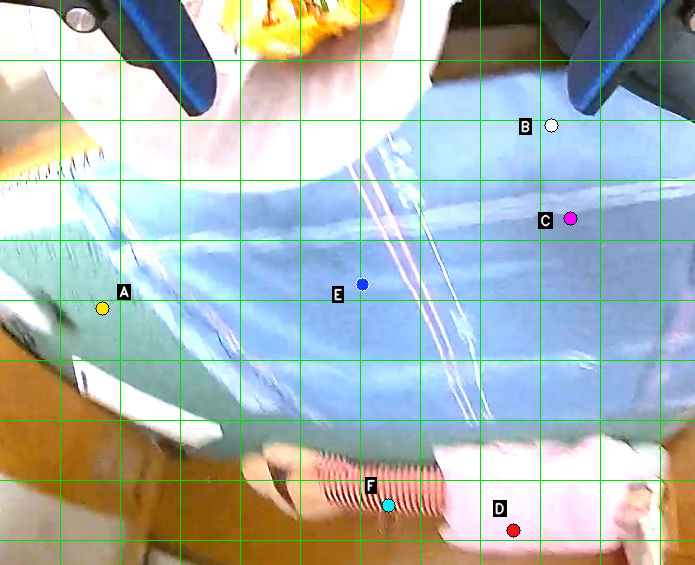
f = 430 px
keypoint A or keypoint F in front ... keypoint A
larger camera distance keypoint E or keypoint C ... keypoint E
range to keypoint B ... 29.8 cm
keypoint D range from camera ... 98.6 cm
